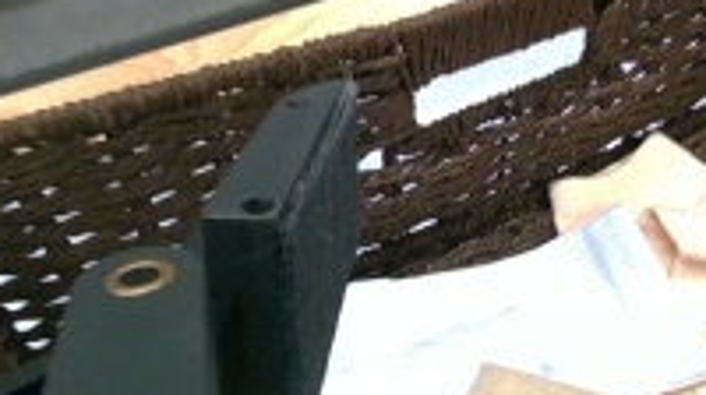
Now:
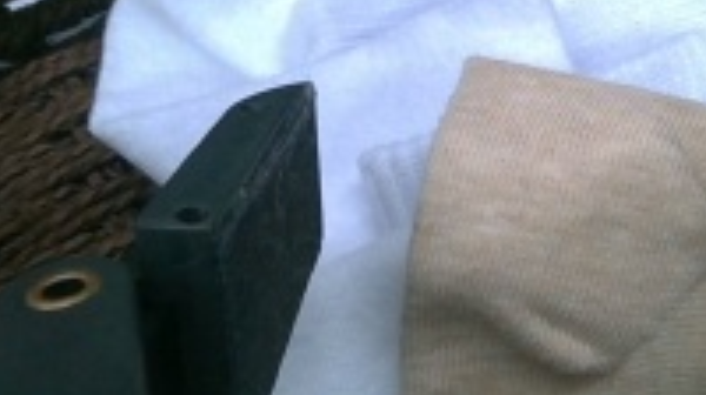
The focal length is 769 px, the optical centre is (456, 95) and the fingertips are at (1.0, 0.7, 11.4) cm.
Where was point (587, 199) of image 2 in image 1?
out of view
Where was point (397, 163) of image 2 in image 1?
out of view
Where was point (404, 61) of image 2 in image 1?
[446, 362]
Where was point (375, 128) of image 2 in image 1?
out of view
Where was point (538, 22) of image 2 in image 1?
[520, 346]
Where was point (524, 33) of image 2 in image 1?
[512, 351]
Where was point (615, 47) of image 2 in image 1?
[565, 360]
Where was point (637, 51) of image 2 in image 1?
[578, 365]
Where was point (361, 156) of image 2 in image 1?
out of view
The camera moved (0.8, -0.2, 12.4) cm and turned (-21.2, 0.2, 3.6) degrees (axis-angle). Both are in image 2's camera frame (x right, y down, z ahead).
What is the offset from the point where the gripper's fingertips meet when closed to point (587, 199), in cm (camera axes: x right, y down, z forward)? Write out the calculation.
Match in image 1: out of view, so can't triangulate
Depth by eye ~ 10.1 cm
Right of the camera = (x - centre x) * depth / focal length = (587 - 456) * 10.1 / 769 = 1.7 cm
Down from the camera = (y - centre y) * depth / focal length = (199 - 95) * 10.1 / 769 = 1.4 cm
Offset = (right, down, depth) - fingertips = (1.7, 1.4, 10.1) - (1.0, 0.7, 11.4) = (0.7, 0.7, -1.3) cm
Between the fingers? yes
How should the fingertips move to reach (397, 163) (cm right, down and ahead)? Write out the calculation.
Match in image 1: out of view, so can't triangulate
Depth by eye ~ 12.8 cm
Right of the camera = (x - centre x) * depth / focal length = (397 - 456) * 12.8 / 769 = -1.0 cm
Down from the camera = (y - centre y) * depth / focal length = (163 - 95) * 12.8 / 769 = 1.1 cm
Offset = (right, down, depth) - fingertips = (-1.0, 1.1, 12.8) - (1.0, 0.7, 11.4) = (-2.0, 0.4, 1.4) cm
Between the fingers? maybe
